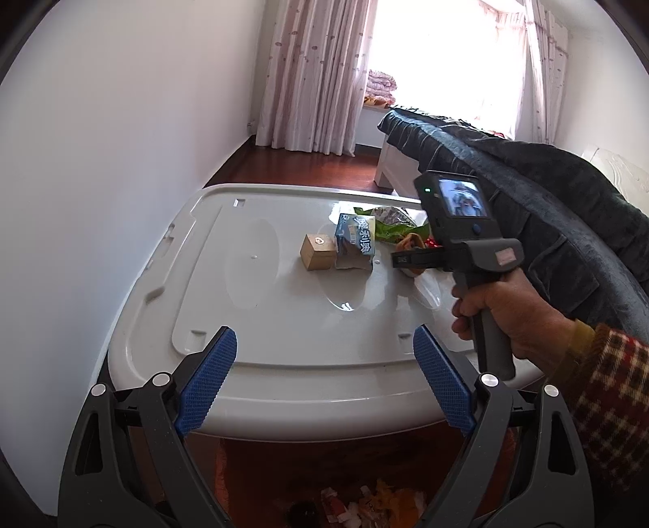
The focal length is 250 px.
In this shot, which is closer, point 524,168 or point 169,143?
point 524,168

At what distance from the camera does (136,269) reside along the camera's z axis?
56.2 centimetres

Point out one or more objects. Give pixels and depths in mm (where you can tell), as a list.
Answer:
- orange trash bag [365,496]
- box [355,242]: 324 mm

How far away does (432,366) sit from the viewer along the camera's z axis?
9.0 centimetres

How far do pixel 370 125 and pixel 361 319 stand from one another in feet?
6.772

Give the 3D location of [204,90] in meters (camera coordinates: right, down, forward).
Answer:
(-0.519, -0.731, 0.771)

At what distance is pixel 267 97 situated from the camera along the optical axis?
5.147 feet

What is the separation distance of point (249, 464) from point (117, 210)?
60.9 cm

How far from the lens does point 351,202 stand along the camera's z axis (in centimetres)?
49.8

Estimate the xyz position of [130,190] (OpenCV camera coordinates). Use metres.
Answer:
(-0.519, -0.194, 0.488)

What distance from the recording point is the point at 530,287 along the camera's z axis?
0.530 feet

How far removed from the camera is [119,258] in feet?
1.550

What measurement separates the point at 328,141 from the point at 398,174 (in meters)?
0.875

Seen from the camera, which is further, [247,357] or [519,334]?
[247,357]

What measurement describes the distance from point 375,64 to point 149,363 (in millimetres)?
2350

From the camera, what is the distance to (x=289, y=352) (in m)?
0.233

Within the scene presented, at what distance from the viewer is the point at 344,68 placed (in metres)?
1.435

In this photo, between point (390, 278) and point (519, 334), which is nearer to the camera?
point (519, 334)
